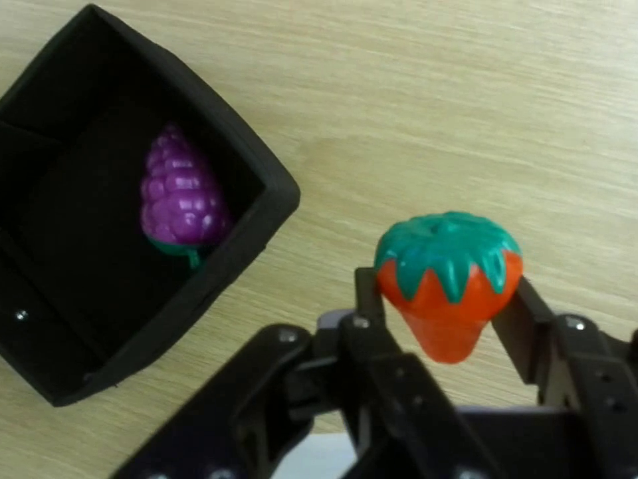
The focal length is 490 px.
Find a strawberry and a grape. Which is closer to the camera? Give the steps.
Strawberry: pixel (450, 309), depth ≈ 14.1 cm
Grape: pixel (183, 189), depth ≈ 25.8 cm
Comparison: 14.1 < 25.8
Closer to the camera: strawberry
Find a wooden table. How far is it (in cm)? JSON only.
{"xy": [492, 99], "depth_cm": 27.9}
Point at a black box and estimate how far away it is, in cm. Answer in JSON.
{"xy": [212, 120], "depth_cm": 23.9}
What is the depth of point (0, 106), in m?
0.26
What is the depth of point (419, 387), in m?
0.09
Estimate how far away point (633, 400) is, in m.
0.09
